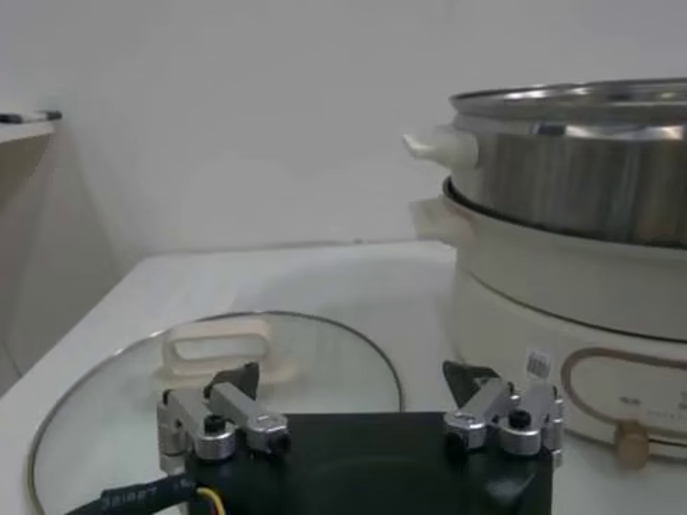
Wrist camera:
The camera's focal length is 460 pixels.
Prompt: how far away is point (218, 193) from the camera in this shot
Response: 0.677 m.

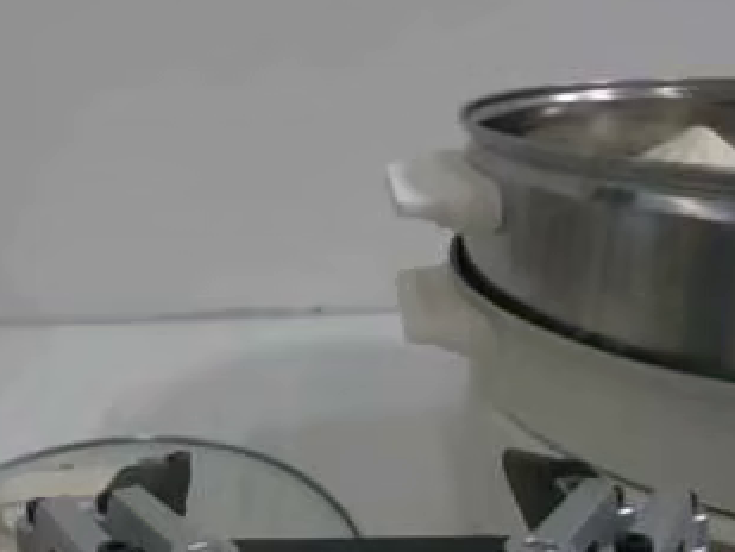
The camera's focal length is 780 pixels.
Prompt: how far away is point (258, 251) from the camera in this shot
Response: 0.693 m.

